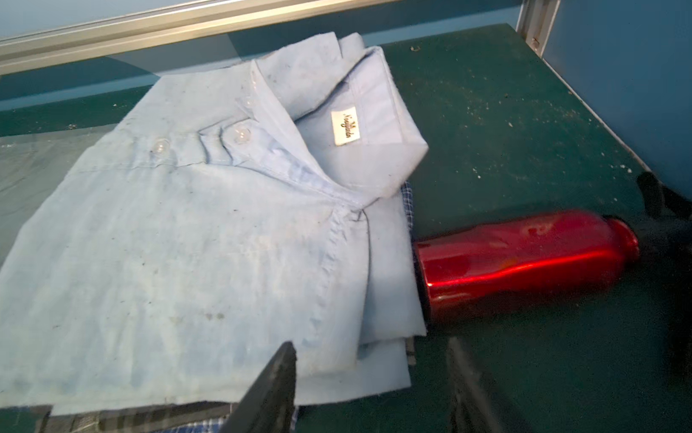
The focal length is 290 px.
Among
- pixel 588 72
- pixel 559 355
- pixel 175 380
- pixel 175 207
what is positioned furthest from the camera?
pixel 588 72

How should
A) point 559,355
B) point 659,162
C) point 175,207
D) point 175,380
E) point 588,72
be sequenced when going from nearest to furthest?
point 175,380 → point 559,355 → point 175,207 → point 659,162 → point 588,72

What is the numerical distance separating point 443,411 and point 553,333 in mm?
81

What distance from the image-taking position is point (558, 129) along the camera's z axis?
0.266 m

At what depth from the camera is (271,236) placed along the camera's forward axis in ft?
0.565

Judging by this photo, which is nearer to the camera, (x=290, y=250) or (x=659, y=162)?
(x=290, y=250)

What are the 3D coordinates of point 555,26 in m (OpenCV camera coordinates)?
(0.269, -0.228, 0.343)

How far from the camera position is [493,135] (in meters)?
0.275

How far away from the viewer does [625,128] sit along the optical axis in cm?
25.4

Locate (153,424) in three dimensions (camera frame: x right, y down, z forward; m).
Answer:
(-0.103, 0.103, 0.163)

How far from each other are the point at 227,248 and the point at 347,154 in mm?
97

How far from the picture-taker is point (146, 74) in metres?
0.420

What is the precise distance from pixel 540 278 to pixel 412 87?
260 millimetres

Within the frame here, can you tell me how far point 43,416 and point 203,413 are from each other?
9.8 centimetres

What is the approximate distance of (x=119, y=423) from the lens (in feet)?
0.537

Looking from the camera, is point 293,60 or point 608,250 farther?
point 293,60

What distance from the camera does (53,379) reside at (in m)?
0.148

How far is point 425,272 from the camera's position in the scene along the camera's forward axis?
15.6cm

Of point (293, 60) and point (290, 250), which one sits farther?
point (293, 60)

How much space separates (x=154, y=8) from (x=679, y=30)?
53.8cm

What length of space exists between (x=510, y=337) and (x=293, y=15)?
0.369 meters

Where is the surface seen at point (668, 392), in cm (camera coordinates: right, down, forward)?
(17.1, 8.7, 14.5)

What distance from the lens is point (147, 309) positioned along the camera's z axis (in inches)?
6.23
